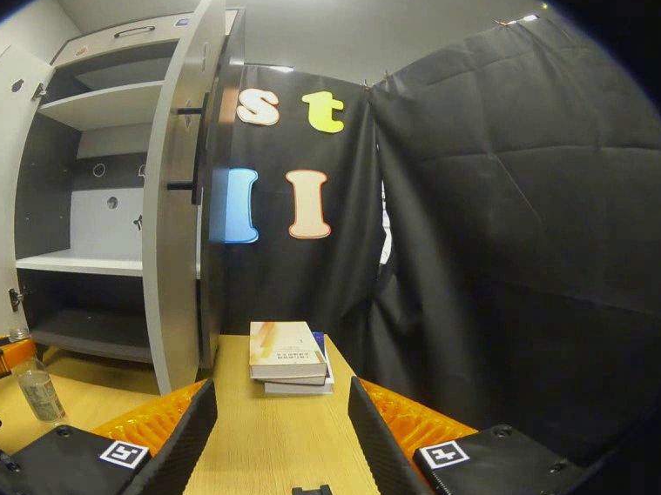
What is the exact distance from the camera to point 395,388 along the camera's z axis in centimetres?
92.3

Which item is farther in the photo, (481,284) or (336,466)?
(481,284)

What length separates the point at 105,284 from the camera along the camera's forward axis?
656mm

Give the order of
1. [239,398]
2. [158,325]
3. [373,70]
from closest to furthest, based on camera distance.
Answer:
[158,325] → [239,398] → [373,70]

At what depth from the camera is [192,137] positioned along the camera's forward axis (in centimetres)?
32.4

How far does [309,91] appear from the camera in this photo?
1.125 m

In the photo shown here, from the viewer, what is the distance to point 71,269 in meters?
0.388

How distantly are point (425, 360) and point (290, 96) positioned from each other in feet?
4.312

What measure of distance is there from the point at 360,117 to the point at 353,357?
4.131 ft

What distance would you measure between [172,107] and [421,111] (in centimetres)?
95.2

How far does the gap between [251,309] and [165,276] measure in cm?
76.6

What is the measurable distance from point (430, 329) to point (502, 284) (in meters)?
0.308

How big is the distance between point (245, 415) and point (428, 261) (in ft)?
2.469

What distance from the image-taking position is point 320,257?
109.1cm

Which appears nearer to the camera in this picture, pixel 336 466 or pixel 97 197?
pixel 336 466

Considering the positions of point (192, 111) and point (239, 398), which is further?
point (239, 398)

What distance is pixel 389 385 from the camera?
94.7cm

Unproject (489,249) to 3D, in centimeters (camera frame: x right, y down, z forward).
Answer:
(44.0, -0.3, 67.9)

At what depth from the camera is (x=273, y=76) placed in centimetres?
106.5

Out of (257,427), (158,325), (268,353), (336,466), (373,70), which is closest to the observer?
(158,325)

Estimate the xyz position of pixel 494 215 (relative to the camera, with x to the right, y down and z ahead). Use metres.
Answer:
(0.450, -0.105, 0.662)

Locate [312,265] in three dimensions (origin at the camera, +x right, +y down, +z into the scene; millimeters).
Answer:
(-70, 80, 1076)

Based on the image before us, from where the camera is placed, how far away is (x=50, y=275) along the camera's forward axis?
0.520 metres
